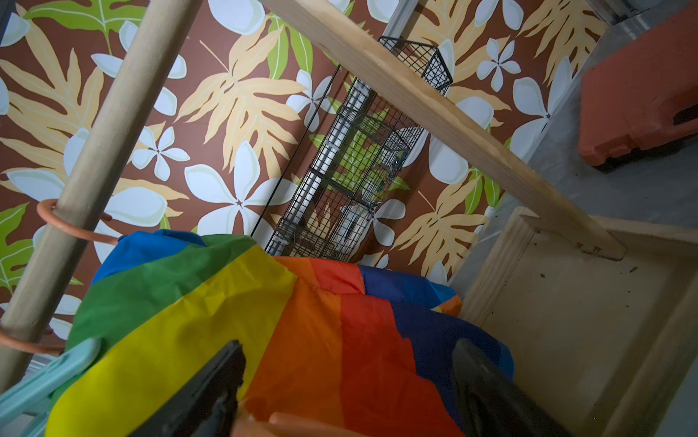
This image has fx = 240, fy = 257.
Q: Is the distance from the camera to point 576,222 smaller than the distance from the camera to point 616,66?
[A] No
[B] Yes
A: B
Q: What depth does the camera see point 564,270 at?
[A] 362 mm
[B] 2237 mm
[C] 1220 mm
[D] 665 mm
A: A
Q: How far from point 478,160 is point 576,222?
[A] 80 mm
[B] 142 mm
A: B
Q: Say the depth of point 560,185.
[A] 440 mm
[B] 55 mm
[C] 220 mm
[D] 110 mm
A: A
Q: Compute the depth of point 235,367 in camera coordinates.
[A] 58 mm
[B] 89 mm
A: B
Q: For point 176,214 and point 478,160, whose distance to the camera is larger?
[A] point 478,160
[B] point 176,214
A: B
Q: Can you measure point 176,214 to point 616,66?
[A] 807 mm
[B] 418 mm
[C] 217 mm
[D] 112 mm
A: A
